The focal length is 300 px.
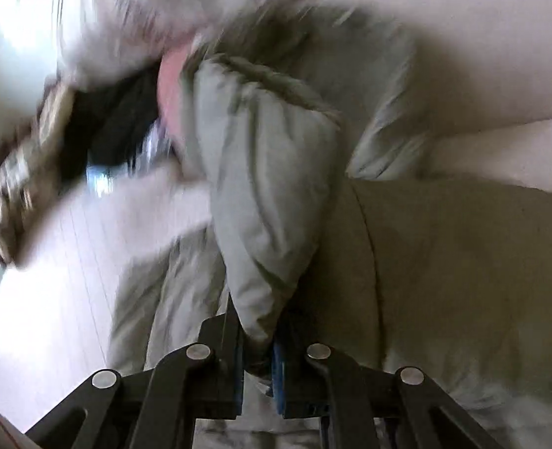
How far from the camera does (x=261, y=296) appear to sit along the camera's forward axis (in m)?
0.089

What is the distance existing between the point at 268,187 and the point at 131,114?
586 mm

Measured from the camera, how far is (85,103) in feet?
1.820

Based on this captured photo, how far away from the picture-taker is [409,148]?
28.3cm

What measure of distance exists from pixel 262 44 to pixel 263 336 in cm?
31.9

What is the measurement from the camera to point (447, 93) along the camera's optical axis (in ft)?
1.118

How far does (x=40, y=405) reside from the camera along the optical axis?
29.9 centimetres

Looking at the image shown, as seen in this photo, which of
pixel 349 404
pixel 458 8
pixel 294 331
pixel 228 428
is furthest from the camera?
pixel 458 8

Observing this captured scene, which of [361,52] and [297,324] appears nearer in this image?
[297,324]

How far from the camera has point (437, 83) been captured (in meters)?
0.339

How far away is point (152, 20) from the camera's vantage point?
0.377m

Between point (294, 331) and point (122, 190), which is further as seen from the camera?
point (122, 190)

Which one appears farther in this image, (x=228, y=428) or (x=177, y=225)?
(x=177, y=225)

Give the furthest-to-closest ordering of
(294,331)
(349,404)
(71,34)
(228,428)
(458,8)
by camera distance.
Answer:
(71,34) > (458,8) > (228,428) > (294,331) > (349,404)

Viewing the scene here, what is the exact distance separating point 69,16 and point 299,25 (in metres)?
0.432

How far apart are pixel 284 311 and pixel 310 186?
44 millimetres

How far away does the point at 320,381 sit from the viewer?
73 mm

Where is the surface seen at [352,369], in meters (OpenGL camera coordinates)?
(0.020, -0.038, -0.072)

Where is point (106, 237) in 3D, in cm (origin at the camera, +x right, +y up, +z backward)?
(-29.5, -2.5, -47.4)

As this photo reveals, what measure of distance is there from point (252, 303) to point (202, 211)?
14.75 inches

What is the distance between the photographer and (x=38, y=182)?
1.892ft

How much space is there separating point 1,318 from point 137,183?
0.472 m

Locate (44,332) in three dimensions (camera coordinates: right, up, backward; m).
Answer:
(-0.396, -0.193, -0.391)
